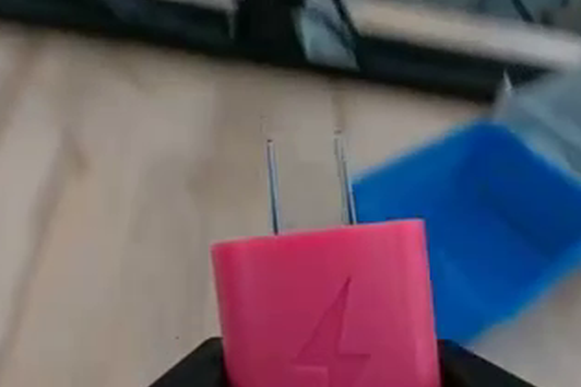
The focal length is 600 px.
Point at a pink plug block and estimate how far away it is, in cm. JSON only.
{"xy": [331, 352], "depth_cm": 8.5}
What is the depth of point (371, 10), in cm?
59.7
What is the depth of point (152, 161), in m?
0.397
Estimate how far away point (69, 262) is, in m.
0.328
